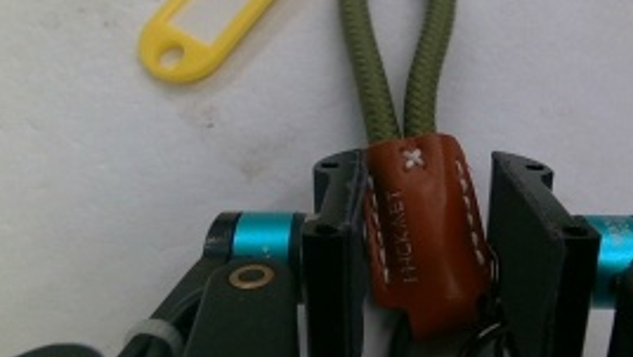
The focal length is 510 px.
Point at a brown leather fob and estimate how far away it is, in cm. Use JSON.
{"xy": [431, 277], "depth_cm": 10.2}
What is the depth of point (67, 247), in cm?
10.7
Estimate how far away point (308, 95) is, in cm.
12.4
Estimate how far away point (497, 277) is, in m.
0.093
